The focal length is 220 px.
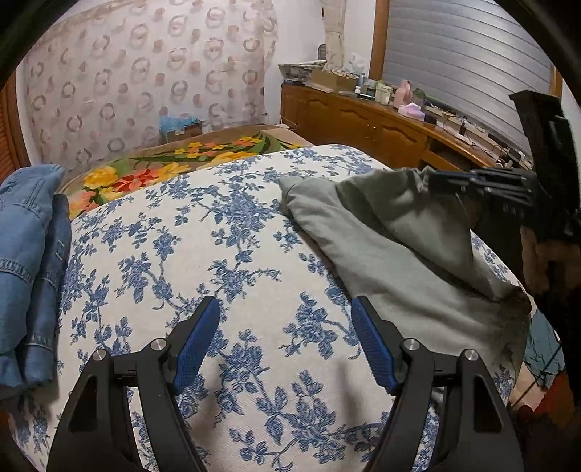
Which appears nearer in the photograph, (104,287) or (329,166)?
(104,287)

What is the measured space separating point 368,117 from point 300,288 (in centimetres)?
151.0

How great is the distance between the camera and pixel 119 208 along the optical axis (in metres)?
0.249

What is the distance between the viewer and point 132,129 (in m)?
1.362

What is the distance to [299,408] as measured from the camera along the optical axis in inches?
4.60

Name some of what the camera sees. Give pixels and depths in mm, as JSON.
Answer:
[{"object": "wooden sideboard", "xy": [381, 127], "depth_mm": 1217}]

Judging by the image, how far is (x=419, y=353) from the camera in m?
0.063

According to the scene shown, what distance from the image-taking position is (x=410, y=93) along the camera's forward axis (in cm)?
112.0

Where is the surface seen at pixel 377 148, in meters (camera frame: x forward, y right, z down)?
(1.325, 0.623, -0.647)

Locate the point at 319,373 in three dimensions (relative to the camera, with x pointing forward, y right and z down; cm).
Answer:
(13.5, 2.4, 8.9)

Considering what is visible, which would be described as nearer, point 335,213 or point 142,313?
point 142,313

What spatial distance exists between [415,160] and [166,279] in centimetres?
139.2

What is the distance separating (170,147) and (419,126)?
1.431 m

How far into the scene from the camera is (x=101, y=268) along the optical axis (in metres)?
0.180

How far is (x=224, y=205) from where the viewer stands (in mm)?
258

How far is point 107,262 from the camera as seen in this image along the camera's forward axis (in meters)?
0.186

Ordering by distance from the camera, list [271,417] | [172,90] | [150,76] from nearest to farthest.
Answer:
[271,417] < [150,76] < [172,90]

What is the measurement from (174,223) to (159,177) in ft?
2.504
